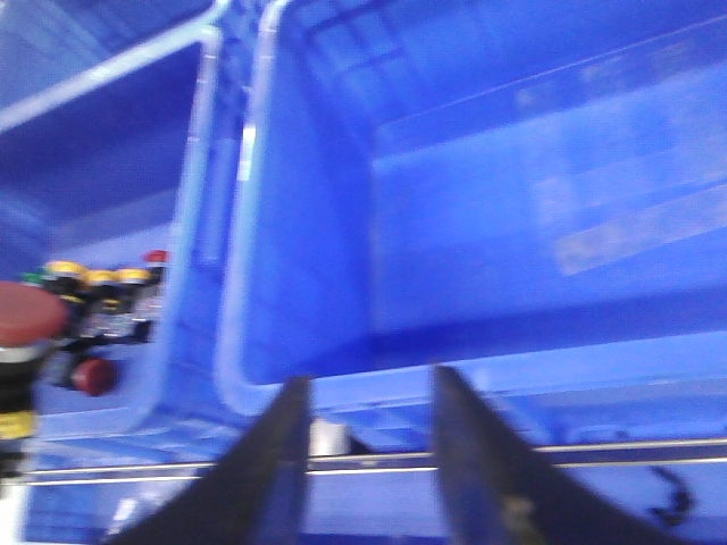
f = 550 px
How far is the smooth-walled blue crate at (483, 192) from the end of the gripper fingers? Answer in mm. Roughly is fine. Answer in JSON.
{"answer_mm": 363}
